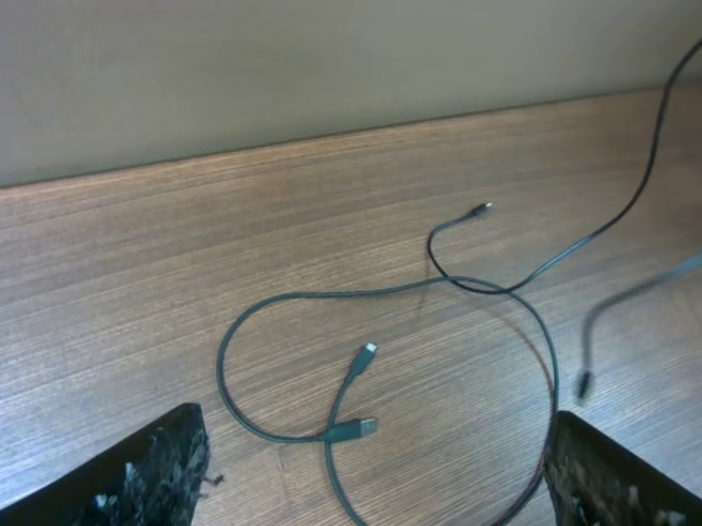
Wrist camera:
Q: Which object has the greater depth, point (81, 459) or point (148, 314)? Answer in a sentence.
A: Point (148, 314), it's more distant.
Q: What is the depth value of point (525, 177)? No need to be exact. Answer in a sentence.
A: The camera is 55 centimeters from point (525, 177).
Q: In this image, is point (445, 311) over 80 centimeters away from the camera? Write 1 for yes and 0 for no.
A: 0
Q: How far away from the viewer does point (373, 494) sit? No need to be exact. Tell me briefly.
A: About 37 centimeters.
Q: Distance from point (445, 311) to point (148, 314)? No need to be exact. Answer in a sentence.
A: They're about 26 centimeters apart.
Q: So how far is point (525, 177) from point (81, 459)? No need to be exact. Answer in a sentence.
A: They're about 51 centimeters apart.
